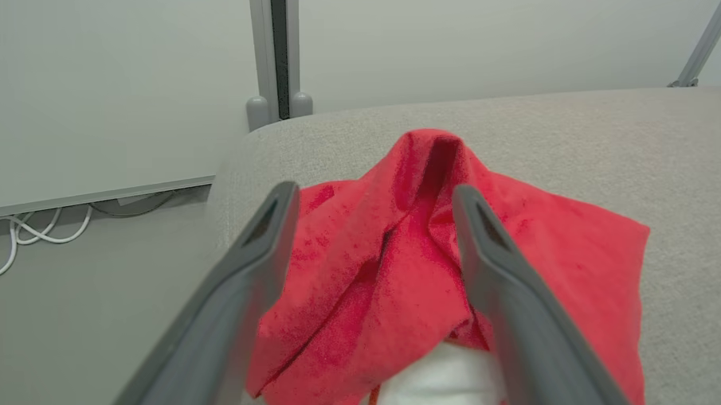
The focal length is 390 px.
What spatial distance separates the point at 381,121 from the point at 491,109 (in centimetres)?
14.3

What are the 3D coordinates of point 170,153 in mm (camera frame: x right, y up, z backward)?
(-348, 90, -717)

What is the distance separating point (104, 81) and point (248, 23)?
0.238 metres

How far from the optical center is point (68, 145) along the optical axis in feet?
2.122

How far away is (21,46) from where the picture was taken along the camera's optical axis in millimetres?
532

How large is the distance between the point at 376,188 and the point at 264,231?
0.243 ft

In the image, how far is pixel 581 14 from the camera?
0.772 meters

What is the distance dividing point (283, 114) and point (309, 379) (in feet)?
2.125

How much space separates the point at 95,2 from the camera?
526 millimetres

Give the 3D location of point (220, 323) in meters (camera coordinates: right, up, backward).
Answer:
(-0.024, -0.021, -0.070)

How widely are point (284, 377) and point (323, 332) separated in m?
0.025

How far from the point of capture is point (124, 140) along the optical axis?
2.208 feet

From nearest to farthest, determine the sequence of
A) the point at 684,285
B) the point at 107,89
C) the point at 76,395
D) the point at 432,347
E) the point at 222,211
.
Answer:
the point at 432,347
the point at 684,285
the point at 222,211
the point at 76,395
the point at 107,89

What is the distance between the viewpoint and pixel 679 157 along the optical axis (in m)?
0.374

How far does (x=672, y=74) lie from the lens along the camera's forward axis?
0.987 meters

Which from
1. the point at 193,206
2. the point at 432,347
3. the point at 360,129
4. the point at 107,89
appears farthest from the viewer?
the point at 193,206

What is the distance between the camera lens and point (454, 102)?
0.490 m

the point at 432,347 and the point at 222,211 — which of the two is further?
the point at 222,211

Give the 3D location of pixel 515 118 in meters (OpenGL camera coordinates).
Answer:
(0.180, 0.098, -0.438)

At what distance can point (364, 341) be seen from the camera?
0.481ft

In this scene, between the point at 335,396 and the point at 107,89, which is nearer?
the point at 335,396

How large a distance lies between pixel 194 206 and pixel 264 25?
407 mm

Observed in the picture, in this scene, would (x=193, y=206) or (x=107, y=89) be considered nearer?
(x=107, y=89)
